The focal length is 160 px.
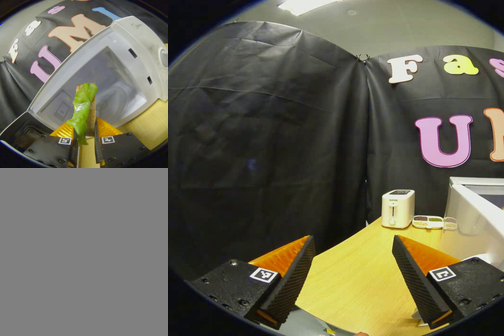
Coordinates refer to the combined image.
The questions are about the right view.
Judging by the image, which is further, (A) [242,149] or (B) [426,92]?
(B) [426,92]

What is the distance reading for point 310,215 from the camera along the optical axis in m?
0.58

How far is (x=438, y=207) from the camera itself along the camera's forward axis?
0.62 m

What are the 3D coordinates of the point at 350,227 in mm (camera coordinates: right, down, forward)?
(77, 375, 780)

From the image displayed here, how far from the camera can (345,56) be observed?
0.81 metres

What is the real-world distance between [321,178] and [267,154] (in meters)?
0.26

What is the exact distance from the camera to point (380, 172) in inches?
33.30

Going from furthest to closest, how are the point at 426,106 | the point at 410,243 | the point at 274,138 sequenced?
the point at 426,106 > the point at 274,138 > the point at 410,243

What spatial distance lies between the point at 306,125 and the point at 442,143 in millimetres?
647

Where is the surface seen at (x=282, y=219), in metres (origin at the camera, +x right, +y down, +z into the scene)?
(-0.200, 0.209, 0.506)

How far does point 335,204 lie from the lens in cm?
69.8

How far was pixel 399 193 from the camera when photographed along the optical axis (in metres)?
0.61

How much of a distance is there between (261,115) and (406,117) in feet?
2.38

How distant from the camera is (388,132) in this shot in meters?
0.84

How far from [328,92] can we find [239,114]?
1.463 ft

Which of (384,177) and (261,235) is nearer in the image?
(261,235)

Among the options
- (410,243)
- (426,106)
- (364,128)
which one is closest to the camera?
(410,243)

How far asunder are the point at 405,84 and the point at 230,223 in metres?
1.16

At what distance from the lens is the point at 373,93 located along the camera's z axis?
0.91 m

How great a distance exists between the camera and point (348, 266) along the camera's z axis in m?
0.32

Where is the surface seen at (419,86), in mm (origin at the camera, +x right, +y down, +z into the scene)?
(474, -552, 676)

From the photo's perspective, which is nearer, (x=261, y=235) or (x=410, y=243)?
(x=410, y=243)

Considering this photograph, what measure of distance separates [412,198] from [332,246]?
0.46 metres
